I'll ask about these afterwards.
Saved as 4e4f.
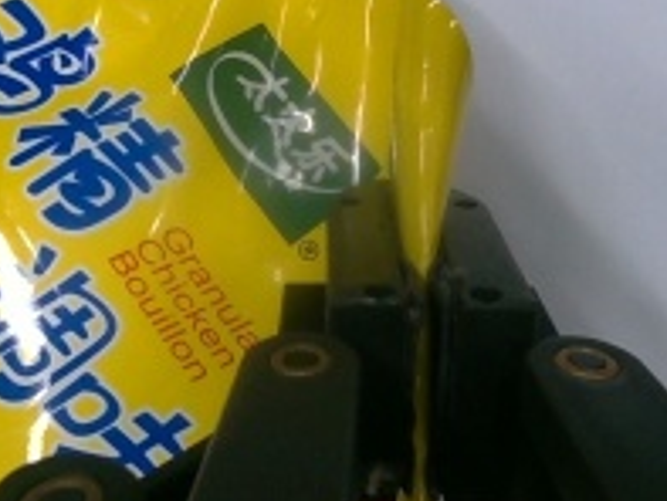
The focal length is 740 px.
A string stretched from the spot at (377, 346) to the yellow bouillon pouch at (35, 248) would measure 54 millimeters.
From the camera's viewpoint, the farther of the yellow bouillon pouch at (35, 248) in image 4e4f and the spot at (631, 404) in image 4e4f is the yellow bouillon pouch at (35, 248) in image 4e4f.
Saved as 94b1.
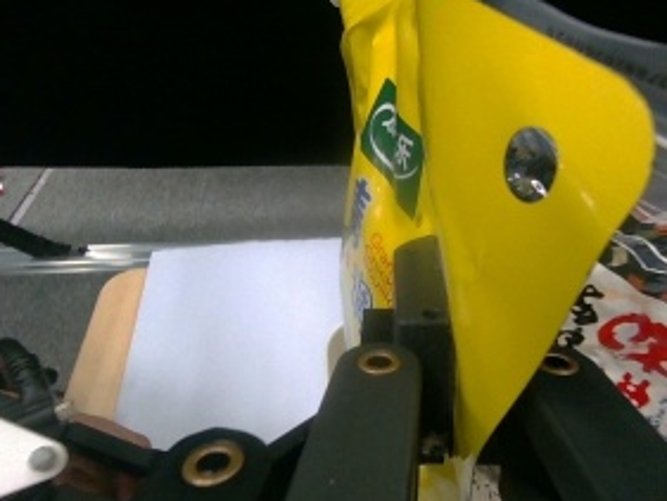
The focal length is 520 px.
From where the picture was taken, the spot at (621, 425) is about 57 millimeters away.
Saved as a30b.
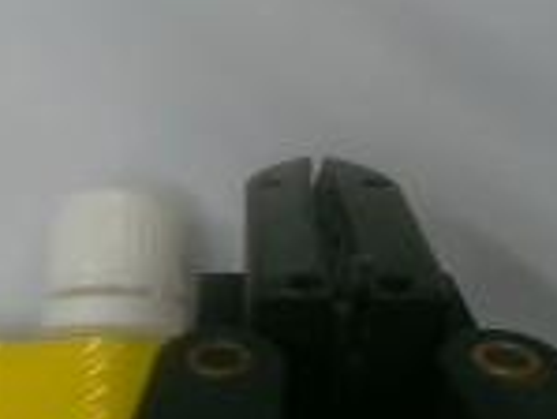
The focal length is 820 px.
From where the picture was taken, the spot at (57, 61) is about 147 millimeters away.
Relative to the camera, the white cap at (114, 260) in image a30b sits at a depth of 109 millimeters.
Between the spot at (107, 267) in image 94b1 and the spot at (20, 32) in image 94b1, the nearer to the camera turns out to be the spot at (20, 32) in image 94b1.
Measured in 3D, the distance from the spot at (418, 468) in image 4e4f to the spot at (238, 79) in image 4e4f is 52 millimeters.
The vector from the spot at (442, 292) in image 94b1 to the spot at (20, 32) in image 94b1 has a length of 1260 millimeters.
